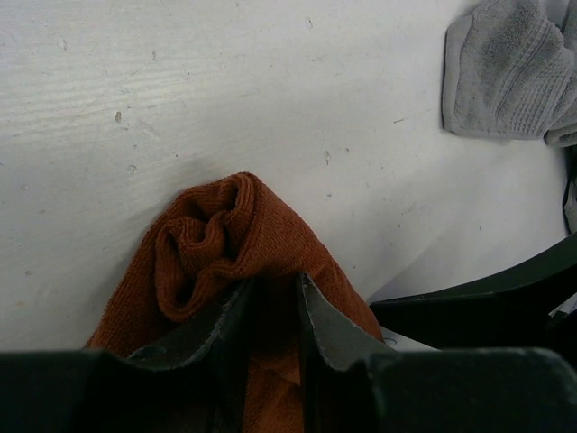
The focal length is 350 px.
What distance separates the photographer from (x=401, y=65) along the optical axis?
212 mm

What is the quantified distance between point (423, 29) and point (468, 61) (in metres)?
0.050

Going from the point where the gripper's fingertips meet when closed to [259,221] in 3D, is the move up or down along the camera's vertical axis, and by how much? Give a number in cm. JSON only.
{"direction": "up", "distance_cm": 2.4}

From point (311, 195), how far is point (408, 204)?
0.085m

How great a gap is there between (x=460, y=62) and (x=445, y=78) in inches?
0.72

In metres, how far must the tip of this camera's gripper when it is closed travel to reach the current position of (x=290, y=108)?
0.080

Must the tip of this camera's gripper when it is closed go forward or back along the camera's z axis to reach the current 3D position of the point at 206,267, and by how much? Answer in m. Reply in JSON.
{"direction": "back", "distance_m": 0.022}

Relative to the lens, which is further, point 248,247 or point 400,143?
point 400,143

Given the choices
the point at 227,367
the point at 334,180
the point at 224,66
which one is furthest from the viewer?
the point at 334,180

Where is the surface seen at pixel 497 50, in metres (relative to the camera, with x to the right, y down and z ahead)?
(0.145, -0.120, 0.248)

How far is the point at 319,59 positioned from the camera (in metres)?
0.175

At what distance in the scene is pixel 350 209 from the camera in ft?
0.662

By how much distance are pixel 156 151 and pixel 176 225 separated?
0.099 ft

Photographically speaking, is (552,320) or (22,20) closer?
(22,20)

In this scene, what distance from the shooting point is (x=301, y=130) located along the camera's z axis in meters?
0.174

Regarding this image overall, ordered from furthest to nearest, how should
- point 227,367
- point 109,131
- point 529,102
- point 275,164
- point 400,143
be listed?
point 529,102 > point 400,143 > point 275,164 > point 109,131 > point 227,367

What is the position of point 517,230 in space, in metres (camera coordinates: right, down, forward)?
(0.223, 0.011, 0.349)

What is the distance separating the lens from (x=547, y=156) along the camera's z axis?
37.3 centimetres

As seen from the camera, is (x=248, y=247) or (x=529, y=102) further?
(x=529, y=102)

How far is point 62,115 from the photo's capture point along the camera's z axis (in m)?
0.115

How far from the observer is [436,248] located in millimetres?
263

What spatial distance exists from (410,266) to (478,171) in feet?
0.354

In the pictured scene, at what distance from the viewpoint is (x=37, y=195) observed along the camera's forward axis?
11.3 centimetres

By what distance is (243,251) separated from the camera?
0.417 ft

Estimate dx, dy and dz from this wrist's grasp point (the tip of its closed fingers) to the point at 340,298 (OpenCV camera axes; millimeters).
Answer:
(30, 12, 16)

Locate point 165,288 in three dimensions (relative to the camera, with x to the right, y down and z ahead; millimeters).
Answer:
(-46, 25, 125)

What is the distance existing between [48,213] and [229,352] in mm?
78
